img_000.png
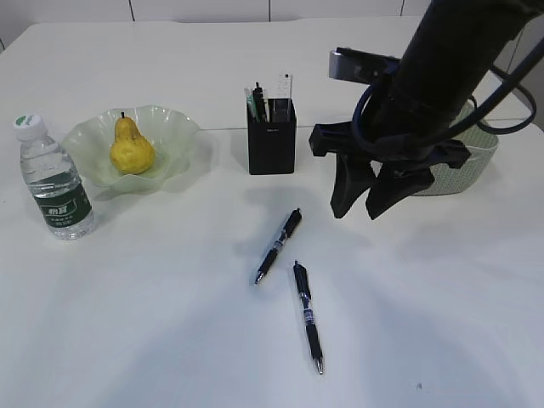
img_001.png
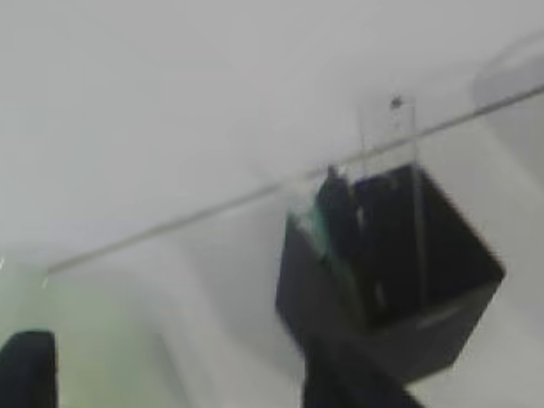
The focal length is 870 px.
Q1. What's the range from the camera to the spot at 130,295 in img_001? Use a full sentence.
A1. The estimated depth of the spot at 130,295 in img_001 from the camera is 50.7 centimetres.

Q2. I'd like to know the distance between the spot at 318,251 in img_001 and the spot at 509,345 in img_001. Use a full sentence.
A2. The distance from the spot at 318,251 in img_001 to the spot at 509,345 in img_001 is 15.4 centimetres.

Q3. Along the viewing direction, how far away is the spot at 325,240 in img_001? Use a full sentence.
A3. The camera's distance to the spot at 325,240 in img_001 comes out to 41.6 centimetres.

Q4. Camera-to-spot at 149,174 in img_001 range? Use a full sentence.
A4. The estimated depth of the spot at 149,174 in img_001 from the camera is 55.6 centimetres.

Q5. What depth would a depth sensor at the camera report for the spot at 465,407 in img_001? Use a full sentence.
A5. From the lens, the spot at 465,407 in img_001 is about 48.5 centimetres away.

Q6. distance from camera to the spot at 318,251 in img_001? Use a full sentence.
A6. In camera coordinates, the spot at 318,251 in img_001 has a depth of 41.3 centimetres.

